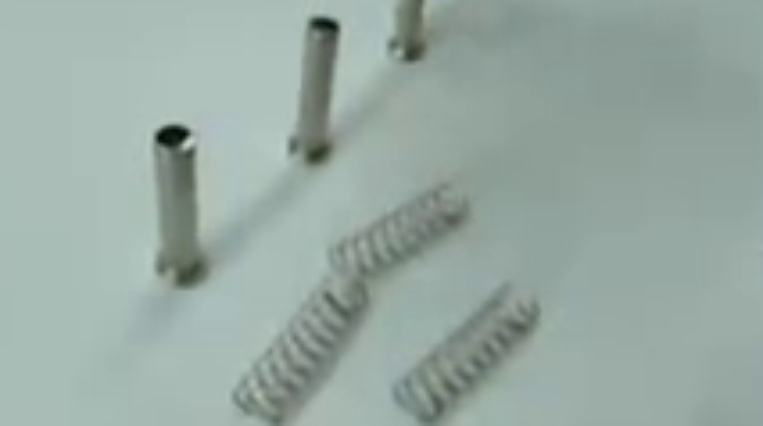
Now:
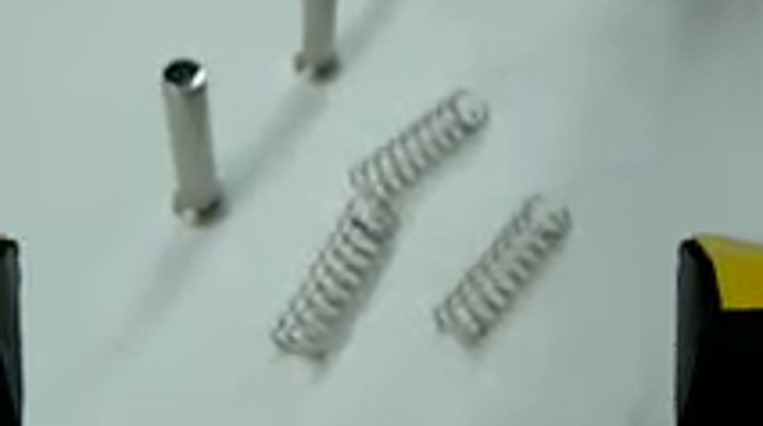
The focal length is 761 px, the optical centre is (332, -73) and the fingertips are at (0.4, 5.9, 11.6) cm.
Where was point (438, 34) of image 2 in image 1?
[429, 127]
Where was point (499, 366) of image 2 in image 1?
out of view
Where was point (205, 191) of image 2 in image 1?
[188, 253]
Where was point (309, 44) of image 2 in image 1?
[304, 128]
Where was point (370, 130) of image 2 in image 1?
[354, 213]
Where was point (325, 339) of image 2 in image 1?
[285, 404]
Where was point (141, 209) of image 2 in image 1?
[123, 264]
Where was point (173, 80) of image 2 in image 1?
[164, 143]
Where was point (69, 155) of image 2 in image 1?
[61, 207]
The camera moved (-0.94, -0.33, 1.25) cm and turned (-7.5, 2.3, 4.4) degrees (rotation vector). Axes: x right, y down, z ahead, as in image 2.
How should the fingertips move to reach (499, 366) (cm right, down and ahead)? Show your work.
Same point in image 1: out of view, so can't triangulate
Depth by eye ≈ 18.0 cm
Right of the camera ≈ 4.6 cm
Down from the camera ≈ 12.1 cm
Offset = (right, down, depth) - fingertips = (4.6, 12.1, 18.0) - (0.4, 5.9, 11.6) = (4.2, 6.2, 6.4) cm
Would closing now pinch that exact spot? no
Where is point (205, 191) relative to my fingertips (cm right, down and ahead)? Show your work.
Same point in image 1: (188, 253)
Lens distortion: too large to triangulate
Depth by eye ≈ 21.1 cm
Right of the camera ≈ -3.7 cm
Down from the camera ≈ 7.7 cm
Offset = (right, down, depth) - fingertips = (-3.7, 7.7, 21.1) - (0.4, 5.9, 11.6) = (-4.1, 1.8, 9.5) cm
Would closing now pinch that exact spot? no
